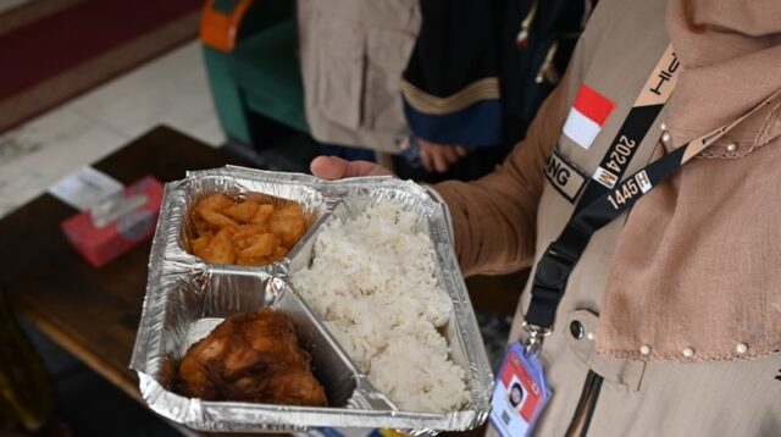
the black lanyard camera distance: 30.2 inches
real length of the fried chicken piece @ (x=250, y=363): 3.3 inches
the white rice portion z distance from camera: 29.0 inches
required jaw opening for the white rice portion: 3.2 inches
